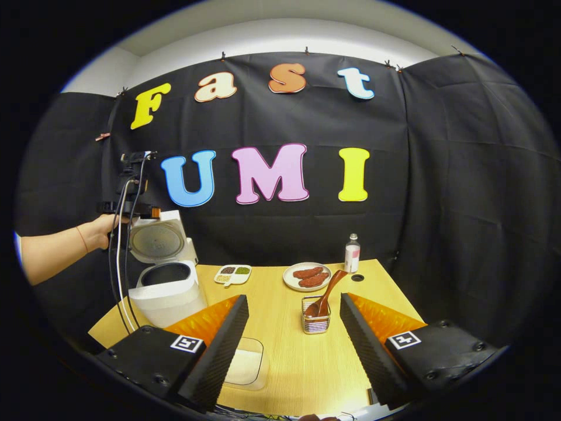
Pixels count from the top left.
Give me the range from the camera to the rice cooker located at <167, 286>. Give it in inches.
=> About 16.2 in
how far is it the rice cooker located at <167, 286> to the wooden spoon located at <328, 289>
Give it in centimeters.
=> About 44.5 cm
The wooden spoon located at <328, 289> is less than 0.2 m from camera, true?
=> No
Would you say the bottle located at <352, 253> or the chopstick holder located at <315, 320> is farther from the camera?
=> The bottle
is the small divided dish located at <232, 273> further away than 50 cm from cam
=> Yes
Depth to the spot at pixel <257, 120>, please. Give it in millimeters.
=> About 804 mm
